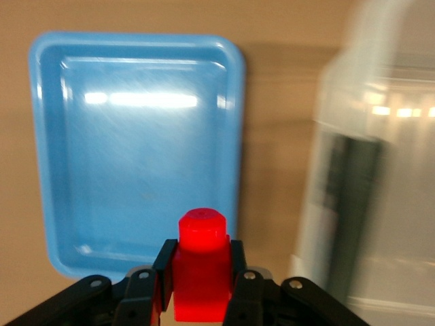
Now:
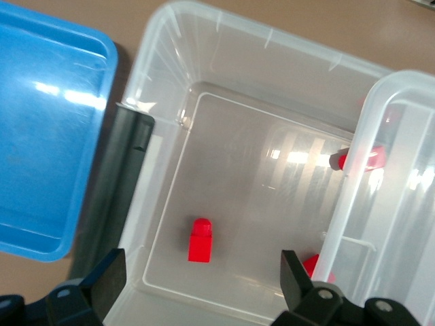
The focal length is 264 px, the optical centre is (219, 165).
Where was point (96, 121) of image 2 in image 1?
[232, 140]
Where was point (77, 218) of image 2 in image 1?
hidden
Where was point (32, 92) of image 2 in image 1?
[149, 121]
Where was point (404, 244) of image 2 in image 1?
out of view
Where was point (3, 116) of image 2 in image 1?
[127, 154]
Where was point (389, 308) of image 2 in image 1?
on the gripper
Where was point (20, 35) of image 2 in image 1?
[125, 64]
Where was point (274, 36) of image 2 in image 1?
out of view
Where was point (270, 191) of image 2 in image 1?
out of view
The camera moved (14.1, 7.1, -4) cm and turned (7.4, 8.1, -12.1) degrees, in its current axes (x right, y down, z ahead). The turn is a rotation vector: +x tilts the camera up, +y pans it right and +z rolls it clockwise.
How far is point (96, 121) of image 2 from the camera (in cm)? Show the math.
In image 1: (232, 140)
Lens distortion: small
With the camera's turn undone = (232, 140) rotated by (-7.4, -8.1, 12.1) degrees = (196, 173)
Shift in x = 196 - 96 = 100 px
Pixels from centre = 196 - 219 = -23 px
Depth = (focal length · move right - pixels from centre · move ahead) / shift = (264 · 14.1 - (-23) · (-4)) / 100 = (3722.4 - 92) / 100 = 3630.4 / 100 = 36.3 cm
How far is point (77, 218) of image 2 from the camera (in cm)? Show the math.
In image 1: hidden, so can't triangulate
Depth ≈ 36.7 cm
